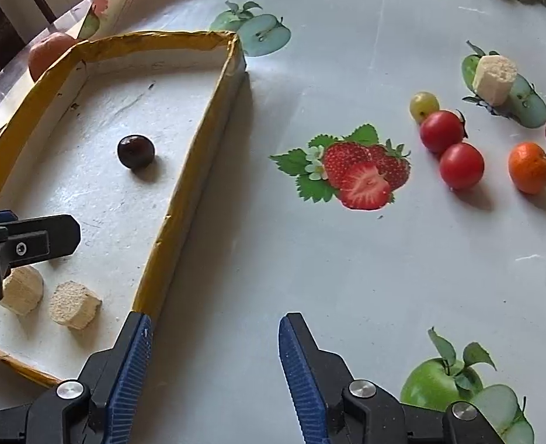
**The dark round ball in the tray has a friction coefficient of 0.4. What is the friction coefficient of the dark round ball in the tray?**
The dark round ball has a friction coefficient of 0.4.

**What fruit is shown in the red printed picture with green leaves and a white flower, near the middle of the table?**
Strawberries

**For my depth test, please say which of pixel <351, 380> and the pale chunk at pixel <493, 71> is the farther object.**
The pale chunk at pixel <493, 71>

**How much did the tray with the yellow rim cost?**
I can't tell the tray's price from the photo.

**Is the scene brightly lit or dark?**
Fairly bright

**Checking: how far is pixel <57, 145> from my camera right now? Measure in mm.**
287 millimeters

